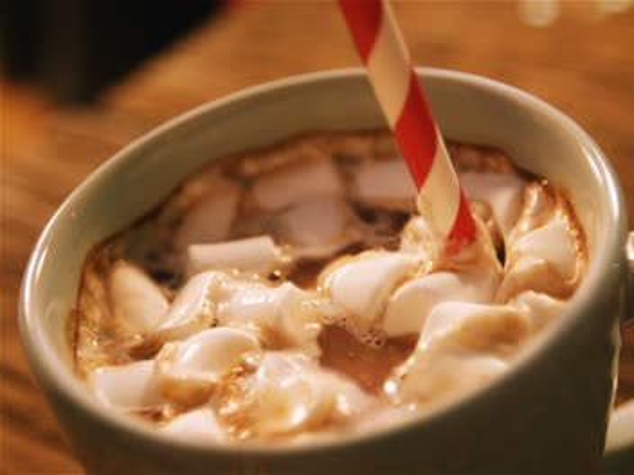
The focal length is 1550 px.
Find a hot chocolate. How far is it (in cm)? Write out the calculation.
Location: (317, 290)
Edges: (69, 333), (584, 243)
Size in the image = √((584 - 69)² + (333 - 243)²) = 523 px
Real size ≈ 8.0 cm
Depth = focal length · real size / size in the image = 1550 · 8.0 / 523 = 23.7 cm
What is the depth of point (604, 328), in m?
0.21
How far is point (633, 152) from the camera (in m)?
0.34
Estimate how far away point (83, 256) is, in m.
0.24
